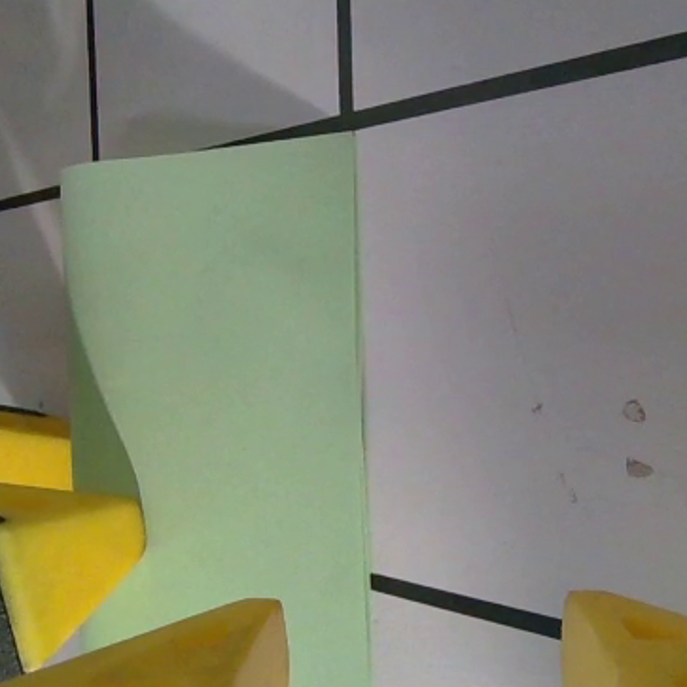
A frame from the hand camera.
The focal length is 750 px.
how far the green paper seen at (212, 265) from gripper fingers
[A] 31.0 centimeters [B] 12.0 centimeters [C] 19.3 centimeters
[B]
